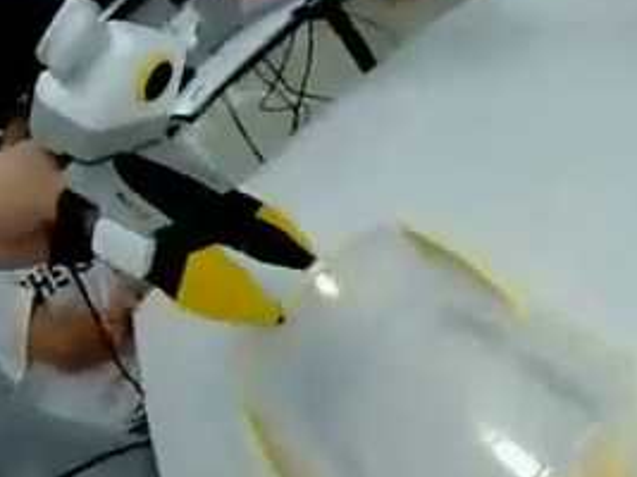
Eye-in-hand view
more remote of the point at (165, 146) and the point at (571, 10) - The point at (571, 10)
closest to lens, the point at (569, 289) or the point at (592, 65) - The point at (569, 289)
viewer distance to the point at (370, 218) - 414 millimeters
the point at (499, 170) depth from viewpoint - 347 millimeters
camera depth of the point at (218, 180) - 304 millimeters
